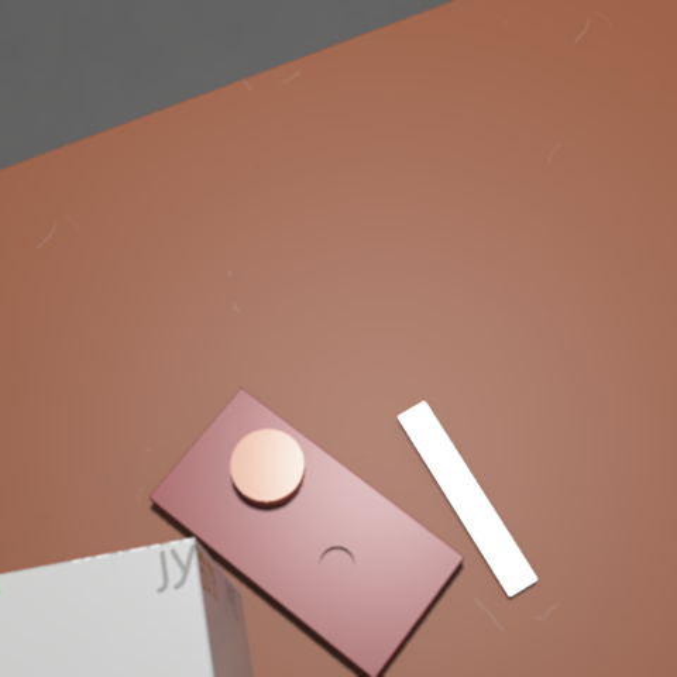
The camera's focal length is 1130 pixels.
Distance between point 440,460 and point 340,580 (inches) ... 3.1
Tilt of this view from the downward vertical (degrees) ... 20
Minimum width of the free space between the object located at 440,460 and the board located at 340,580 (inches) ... 0.4
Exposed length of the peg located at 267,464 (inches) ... 0.4
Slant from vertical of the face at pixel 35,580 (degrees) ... 90
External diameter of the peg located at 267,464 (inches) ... 1.4
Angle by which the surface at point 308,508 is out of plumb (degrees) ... 90
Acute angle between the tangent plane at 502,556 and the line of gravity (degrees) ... 90
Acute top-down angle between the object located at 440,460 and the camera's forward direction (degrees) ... 26
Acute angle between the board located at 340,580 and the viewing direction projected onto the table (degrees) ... 48
